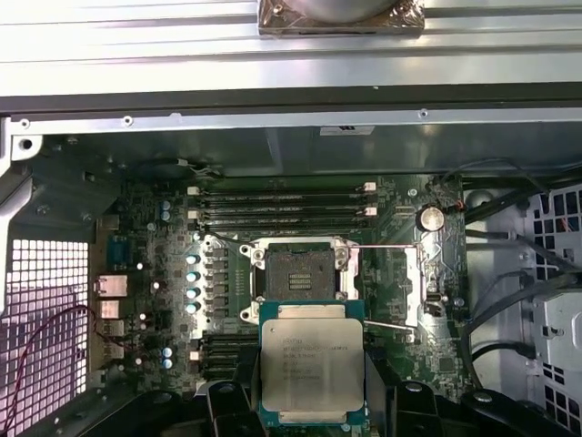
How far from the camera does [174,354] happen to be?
30.4cm

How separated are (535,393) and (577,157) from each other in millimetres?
203

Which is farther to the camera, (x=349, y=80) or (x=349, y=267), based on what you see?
(x=349, y=80)

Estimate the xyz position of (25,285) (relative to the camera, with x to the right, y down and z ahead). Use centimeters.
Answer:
(-15.7, 3.7, 21.2)

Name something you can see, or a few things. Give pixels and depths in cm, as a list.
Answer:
- cpu cover (412,284): 30.4 cm

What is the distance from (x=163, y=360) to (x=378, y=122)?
10.22 inches

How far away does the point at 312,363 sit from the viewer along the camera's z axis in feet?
0.498

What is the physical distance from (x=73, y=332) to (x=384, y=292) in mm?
242

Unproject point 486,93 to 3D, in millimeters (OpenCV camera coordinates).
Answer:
(92, -60, 165)

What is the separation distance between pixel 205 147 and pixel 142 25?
0.641 ft

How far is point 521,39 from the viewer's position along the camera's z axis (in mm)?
336

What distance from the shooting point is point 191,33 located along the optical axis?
34.4 cm

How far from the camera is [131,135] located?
0.175m

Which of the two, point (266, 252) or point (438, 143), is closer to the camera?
point (438, 143)

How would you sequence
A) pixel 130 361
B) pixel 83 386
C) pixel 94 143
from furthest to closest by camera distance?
1. pixel 130 361
2. pixel 83 386
3. pixel 94 143

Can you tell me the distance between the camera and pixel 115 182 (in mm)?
264

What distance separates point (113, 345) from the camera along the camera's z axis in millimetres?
293

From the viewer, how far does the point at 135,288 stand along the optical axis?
0.986 feet
